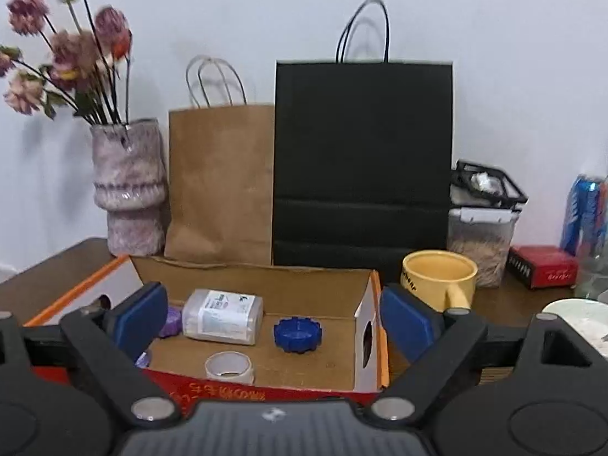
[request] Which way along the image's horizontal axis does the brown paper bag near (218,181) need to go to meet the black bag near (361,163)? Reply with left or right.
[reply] right
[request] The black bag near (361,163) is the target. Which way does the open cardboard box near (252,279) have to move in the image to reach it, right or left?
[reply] right
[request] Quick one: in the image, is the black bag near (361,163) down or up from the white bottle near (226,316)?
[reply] up
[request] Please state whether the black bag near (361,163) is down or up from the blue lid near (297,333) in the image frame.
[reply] up
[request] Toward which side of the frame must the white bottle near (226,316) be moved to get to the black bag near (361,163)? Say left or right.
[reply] right
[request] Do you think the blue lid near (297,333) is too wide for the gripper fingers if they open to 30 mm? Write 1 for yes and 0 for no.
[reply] 1
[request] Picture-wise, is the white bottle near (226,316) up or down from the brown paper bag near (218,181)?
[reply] down
